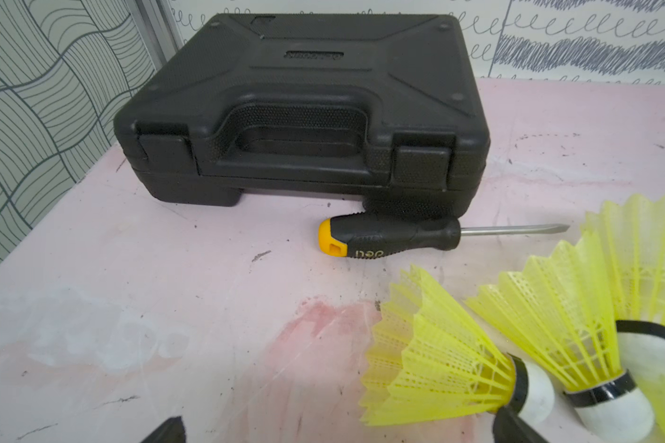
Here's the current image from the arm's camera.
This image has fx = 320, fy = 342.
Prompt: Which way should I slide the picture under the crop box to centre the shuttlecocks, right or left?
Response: Left.

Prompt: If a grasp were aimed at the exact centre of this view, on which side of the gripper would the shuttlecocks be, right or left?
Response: Right.

